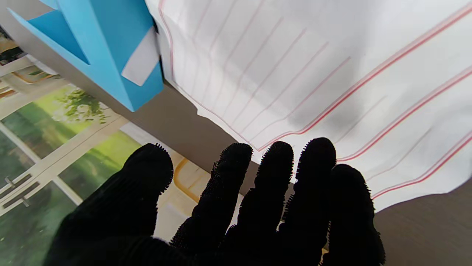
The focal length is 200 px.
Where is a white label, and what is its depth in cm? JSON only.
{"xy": [141, 58], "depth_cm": 21.8}
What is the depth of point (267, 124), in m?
0.206
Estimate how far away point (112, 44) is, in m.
0.179
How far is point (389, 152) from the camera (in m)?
0.147
